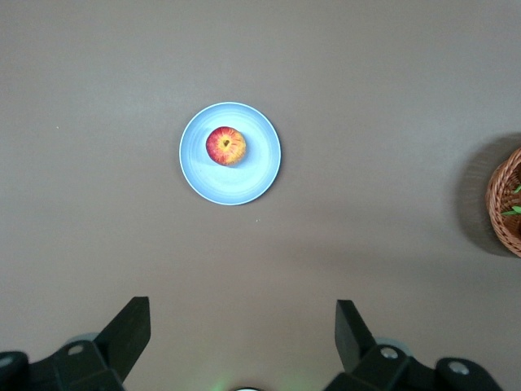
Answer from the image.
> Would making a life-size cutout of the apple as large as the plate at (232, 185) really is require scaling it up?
yes
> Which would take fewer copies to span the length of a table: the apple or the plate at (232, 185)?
the plate
